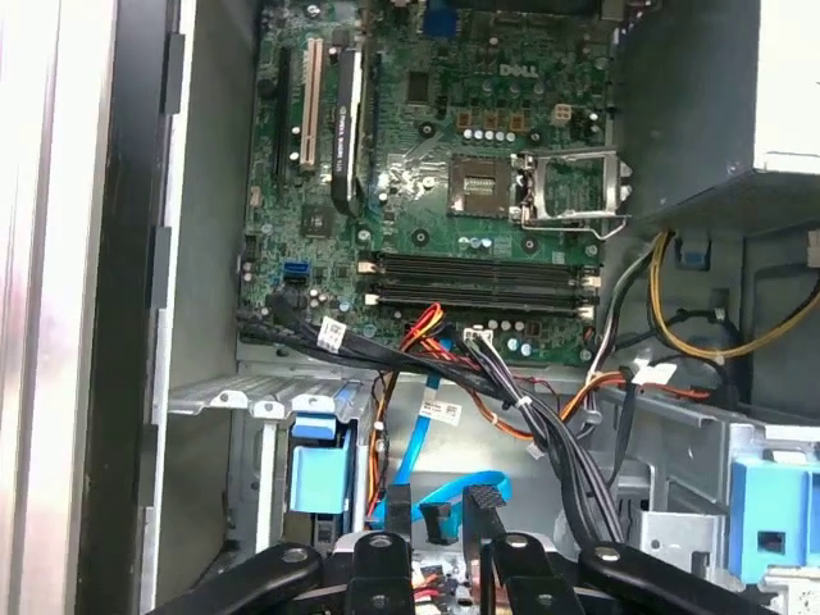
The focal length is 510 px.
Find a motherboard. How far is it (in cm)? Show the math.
Pixel: (433, 160)
Endpoints: (250, 163), (616, 192)
Apparent size = sqrt((616 - 250)^2 + (192 - 163)^2) = 367 px
Real size: about 24.6 cm
Distance = focal length * real size / apparent size = 510 * 24.6 / 367 = 34.2 cm
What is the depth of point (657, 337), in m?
0.33
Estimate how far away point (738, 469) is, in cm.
20.0
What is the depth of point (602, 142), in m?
0.35
